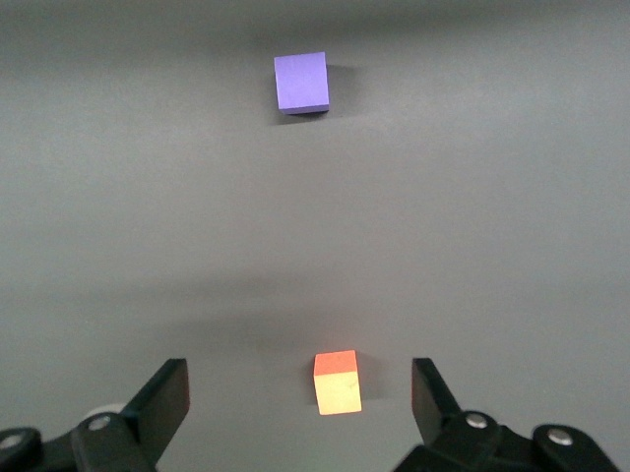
Operator: which of the purple block at pixel [302, 81] and the orange block at pixel [337, 384] does the camera see from farther away
Robot: the orange block
Operator: Looking at the picture, what's the actual width of the orange block at pixel [337, 384] in inches?
Robot: 2.4 in
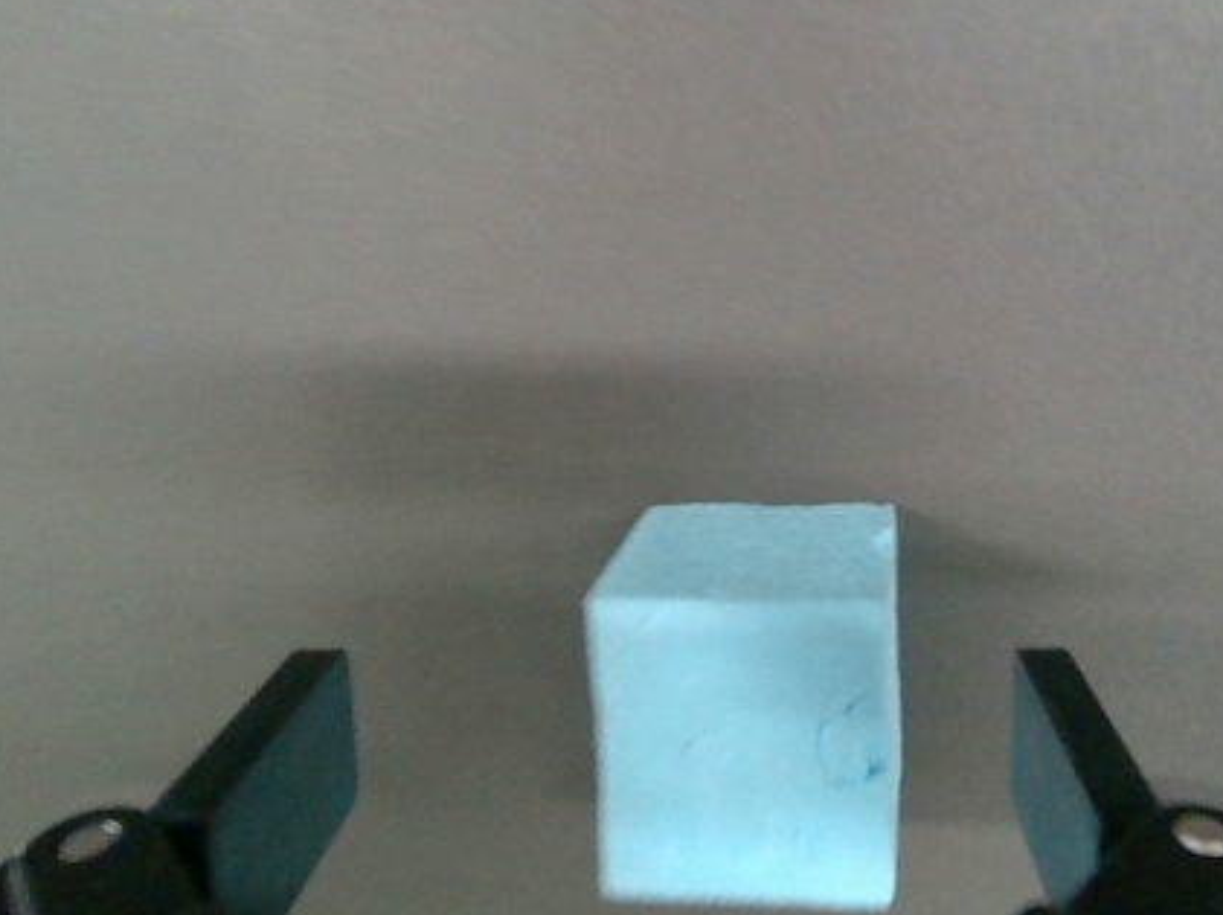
Operator: Looking at the picture, what's the actual width of the blue block at pixel [750, 701] in inches?
Robot: 2.1 in
